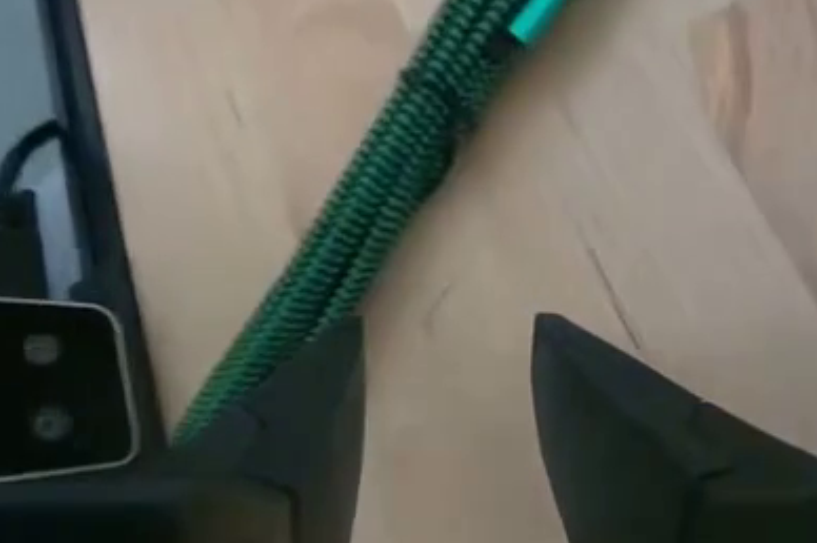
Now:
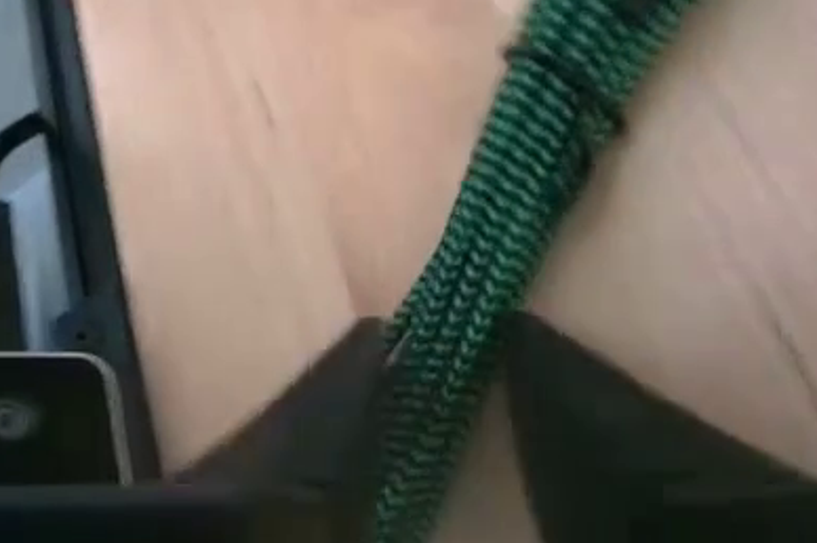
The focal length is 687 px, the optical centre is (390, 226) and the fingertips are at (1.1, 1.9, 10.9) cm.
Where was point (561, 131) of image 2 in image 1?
[434, 134]
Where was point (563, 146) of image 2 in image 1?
[435, 144]
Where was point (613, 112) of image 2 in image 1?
[471, 120]
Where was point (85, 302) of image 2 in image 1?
[99, 270]
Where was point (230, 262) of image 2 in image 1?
[210, 232]
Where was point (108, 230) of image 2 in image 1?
[114, 216]
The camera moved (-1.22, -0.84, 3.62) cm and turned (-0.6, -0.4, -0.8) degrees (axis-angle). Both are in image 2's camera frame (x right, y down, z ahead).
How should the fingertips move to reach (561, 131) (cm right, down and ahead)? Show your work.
Same point in image 1: (434, 134)
Lens distortion: small
Corrected for the turn = (434, 134) rotated by (0.6, 0.4, 0.8) degrees = (440, 127)
Shift in x = 440 - 561 = -121 px
Pixels from centre = 440 - 390 = 50 px
Depth = (focal length * move right - pixels from centre * move ahead) / shift = (687 * (-1.22) - 50 * 3.62) / (-121) = (-838.14 - 181) / (-121) = -1019.14 / (-121) = 8.4 cm
Right of the camera = (x - centre x) * depth / focal length = (561 - 390) * 8.4 / 687 = 2.1 cm
Down from the camera = (y - centre y) * depth / focal length = (131 - 226) * 8.4 / 687 = -1.2 cm
From the fingertips = (right, down, depth) - fingertips = (2.1, -1.2, 8.4) - (1.1, 1.9, 10.9) = (1.0, -3.1, -2.5) cm
Between the fingers? no
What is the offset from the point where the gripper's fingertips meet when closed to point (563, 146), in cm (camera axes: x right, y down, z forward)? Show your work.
Same point in image 1: (435, 144)
Lens distortion: small
Corrected for the turn = (435, 144) rotated by (0.6, 0.4, 0.8) degrees = (441, 137)
Shift in x = 441 - 563 = -122 px
Pixels from centre = 441 - 390 = 51 px
Depth = (focal length * move right - pixels from centre * move ahead) / shift = (687 * (-1.22) - 51 * 3.62) / (-122) = (-838.14 - 184.62) / (-122) = -1022.76 / (-122) = 8.4 cm
Right of the camera = (x - centre x) * depth / focal length = (563 - 390) * 8.4 / 687 = 2.1 cm
Down from the camera = (y - centre y) * depth / focal length = (146 - 226) * 8.4 / 687 = -1.0 cm
From the fingertips = (right, down, depth) - fingertips = (2.1, -1.0, 8.4) - (1.1, 1.9, 10.9) = (1.0, -2.9, -2.5) cm
Between the fingers? no
